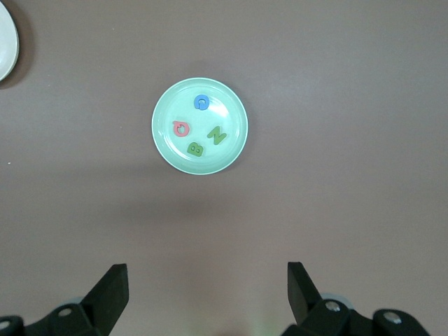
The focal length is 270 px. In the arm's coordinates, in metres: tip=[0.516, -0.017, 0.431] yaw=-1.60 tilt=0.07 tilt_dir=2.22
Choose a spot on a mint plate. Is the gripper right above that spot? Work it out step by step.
Mint plate: at (169, 150)
Going straight down, the gripper lands at: (228, 166)
Gap right in the image: about -0.127 m
Gap up in the image: about 0.035 m
Image right, in the arm's axes = (cos(yaw), sin(yaw)) = (cos(-1.60), sin(-1.60)) = (-0.029, -1.000)
Image up, in the arm's axes = (-sin(yaw), cos(yaw)) = (1.000, -0.029)
Move = gap right * image right + gap up * image up = -0.127 * (-0.029, -1.000) + 0.035 * (1.000, -0.029) = (0.039, 0.126) m
Goal = tip + move = (0.516, -0.017) + (0.039, 0.126) = (0.555, 0.109) m
Length of the move = sqrt(0.039^2 + 0.126^2) = 0.132 m
Lined up (within 0.02 m)? 0.132 >= 0.02, so no
